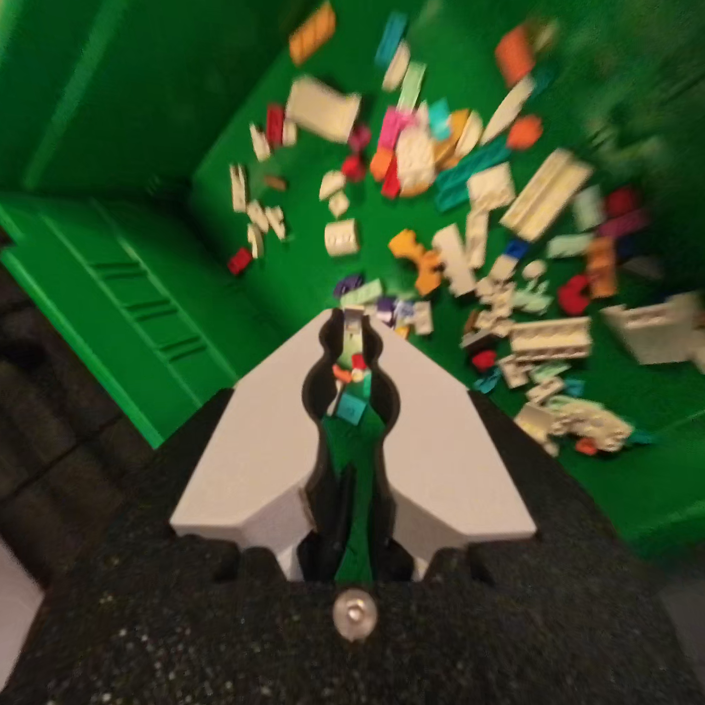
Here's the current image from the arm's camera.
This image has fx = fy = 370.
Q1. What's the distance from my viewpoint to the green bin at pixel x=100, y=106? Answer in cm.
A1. Somewhere near 15cm.

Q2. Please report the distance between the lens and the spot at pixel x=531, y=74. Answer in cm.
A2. Roughly 16cm from the viewpoint.

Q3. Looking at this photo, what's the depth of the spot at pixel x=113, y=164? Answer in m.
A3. 0.18m, roughly.

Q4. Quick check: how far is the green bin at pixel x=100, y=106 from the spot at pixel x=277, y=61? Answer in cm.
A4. That's roughly 9cm.

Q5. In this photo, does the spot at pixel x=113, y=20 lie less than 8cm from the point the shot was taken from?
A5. No

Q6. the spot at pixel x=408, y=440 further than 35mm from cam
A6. Yes

